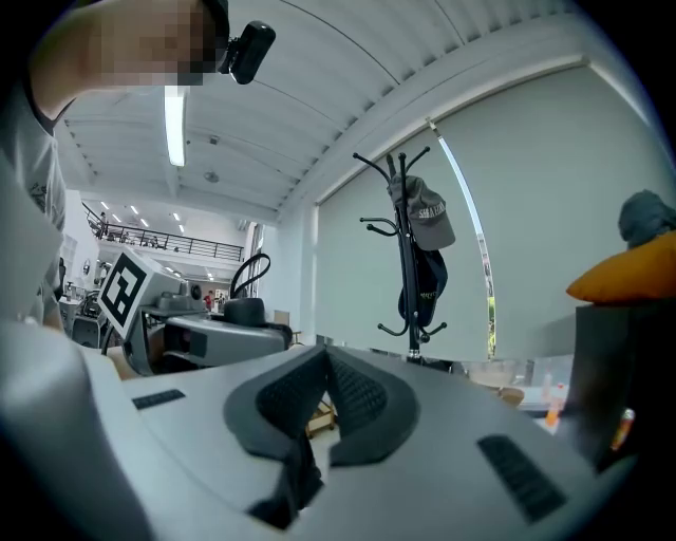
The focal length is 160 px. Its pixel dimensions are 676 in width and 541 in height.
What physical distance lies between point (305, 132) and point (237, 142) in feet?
2.772

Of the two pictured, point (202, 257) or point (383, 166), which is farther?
point (202, 257)

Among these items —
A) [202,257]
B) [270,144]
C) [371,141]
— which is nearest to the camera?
[371,141]

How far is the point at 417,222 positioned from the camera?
43.4cm

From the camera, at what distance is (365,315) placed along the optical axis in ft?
4.498

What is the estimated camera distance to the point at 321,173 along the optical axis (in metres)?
1.871

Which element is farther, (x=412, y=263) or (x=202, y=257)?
(x=202, y=257)

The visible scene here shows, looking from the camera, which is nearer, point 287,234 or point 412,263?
point 412,263

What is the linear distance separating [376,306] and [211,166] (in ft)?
9.119

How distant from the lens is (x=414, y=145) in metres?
1.103

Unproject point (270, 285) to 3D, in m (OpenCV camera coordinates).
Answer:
(-1.148, 0.291, 2.882)

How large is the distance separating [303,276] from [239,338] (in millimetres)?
1961

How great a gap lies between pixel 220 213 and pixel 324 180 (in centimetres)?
199.0

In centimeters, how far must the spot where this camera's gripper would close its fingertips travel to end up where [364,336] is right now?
137.4

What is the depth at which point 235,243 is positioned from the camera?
3.343 meters

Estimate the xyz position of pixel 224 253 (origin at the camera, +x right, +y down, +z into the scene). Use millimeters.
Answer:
(-2422, -391, 3193)

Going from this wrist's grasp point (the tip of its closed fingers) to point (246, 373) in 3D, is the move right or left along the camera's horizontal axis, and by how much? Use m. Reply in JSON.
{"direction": "left", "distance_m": 0.033}

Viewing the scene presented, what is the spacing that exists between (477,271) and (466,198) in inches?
18.61

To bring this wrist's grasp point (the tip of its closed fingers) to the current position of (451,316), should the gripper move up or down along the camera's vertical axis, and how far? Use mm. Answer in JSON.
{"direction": "down", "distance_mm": 225}

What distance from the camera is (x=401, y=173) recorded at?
15.41 inches

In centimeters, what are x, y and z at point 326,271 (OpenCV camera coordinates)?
(-6.3, 0.8, 192.1)

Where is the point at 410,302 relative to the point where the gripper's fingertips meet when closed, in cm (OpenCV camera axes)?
(24.2, 4.4, 33.9)

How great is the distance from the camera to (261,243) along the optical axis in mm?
3559

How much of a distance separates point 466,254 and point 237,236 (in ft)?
13.228

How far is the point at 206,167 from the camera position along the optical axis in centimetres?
170.3

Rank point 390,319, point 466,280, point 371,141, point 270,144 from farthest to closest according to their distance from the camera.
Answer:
1. point 270,144
2. point 371,141
3. point 390,319
4. point 466,280

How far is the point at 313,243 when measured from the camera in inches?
86.51
